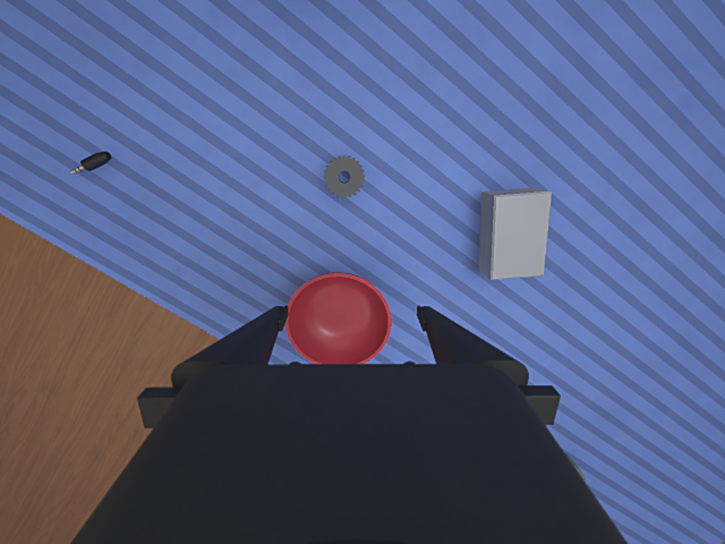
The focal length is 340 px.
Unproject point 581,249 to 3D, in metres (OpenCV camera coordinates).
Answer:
(0.195, -0.020, 0.303)

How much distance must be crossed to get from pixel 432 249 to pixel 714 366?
320 millimetres

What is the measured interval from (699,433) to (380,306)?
0.390 m

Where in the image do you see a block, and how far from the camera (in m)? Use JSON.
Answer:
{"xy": [513, 232], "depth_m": 0.266}

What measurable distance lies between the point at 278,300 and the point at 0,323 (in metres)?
1.468

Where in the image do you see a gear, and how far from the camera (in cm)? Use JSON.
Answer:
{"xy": [335, 180], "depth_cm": 27.2}

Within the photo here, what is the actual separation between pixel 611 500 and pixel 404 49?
1.745ft

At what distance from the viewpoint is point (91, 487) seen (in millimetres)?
1431

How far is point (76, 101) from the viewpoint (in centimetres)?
25.9

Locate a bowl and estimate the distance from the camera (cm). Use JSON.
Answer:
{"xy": [338, 320], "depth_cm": 31.7}

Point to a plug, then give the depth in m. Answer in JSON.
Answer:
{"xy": [93, 162], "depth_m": 0.265}

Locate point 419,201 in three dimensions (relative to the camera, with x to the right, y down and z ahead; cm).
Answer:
(4.8, -6.0, 28.7)

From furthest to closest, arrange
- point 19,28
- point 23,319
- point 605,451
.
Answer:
point 23,319, point 605,451, point 19,28

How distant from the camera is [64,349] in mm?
1215

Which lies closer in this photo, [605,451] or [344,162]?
[344,162]

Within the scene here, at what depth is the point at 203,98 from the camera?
25.9 centimetres

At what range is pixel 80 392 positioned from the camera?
127.6 cm

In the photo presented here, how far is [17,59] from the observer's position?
9.82 inches

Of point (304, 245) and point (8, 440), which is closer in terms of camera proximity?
point (304, 245)

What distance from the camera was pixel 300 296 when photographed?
0.294 m

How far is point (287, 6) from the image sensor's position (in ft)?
0.791
